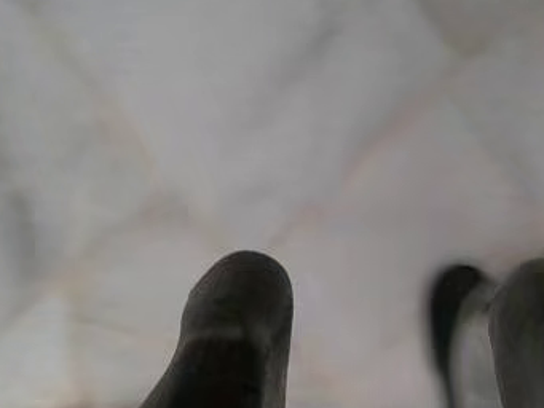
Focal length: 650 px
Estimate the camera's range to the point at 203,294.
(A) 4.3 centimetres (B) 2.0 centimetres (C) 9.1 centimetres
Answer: (C)
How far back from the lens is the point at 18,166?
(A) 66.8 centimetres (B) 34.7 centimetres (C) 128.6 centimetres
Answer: (A)
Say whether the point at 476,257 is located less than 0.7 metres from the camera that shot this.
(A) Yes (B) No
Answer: (A)
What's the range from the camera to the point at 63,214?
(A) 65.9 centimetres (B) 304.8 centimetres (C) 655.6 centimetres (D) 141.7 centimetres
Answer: (A)
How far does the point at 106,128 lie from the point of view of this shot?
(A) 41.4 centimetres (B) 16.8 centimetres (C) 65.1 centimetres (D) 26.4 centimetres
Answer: (C)
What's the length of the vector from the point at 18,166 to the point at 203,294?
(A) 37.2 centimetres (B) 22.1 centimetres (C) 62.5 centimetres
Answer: (C)
